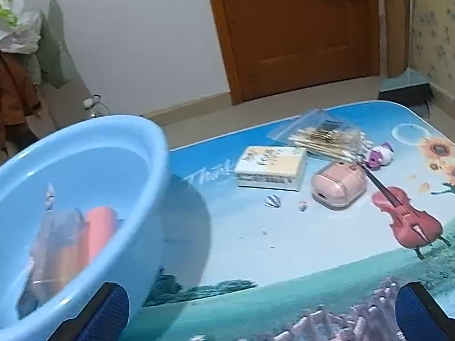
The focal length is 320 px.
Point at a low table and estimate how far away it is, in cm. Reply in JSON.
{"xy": [315, 287], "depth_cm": 22.4}
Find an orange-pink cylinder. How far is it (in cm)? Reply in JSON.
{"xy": [102, 227], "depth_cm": 26.1}
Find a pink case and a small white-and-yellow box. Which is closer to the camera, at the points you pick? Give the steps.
Pink case: pixel (338, 183), depth ≈ 26.6 cm
Small white-and-yellow box: pixel (271, 166), depth ≈ 30.6 cm
Comparison: 26.6 < 30.6
Closer to the camera: pink case
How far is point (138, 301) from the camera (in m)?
0.208
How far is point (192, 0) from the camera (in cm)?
129.2
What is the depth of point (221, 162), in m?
0.364
